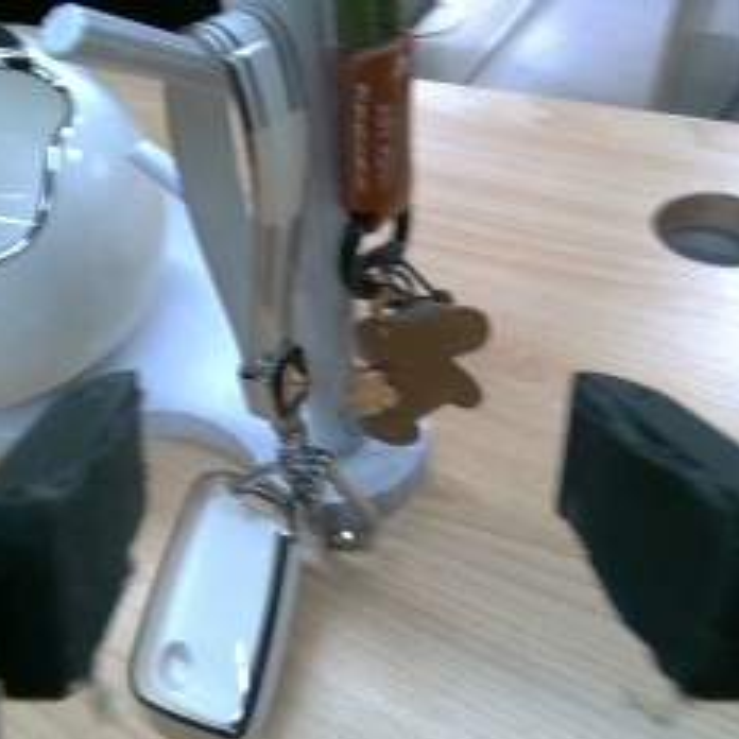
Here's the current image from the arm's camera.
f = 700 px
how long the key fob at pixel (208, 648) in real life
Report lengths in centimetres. 5.9 centimetres
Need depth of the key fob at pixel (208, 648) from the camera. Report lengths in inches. 7.1 inches
